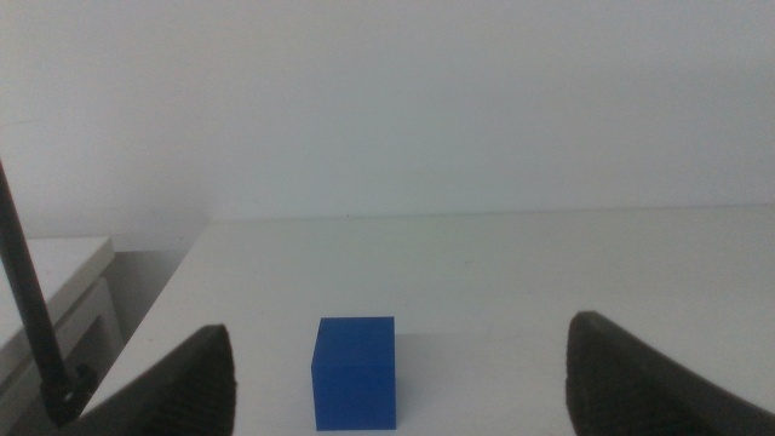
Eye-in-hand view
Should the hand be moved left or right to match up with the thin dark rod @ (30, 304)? left
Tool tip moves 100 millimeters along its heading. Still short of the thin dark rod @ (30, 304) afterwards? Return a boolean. true
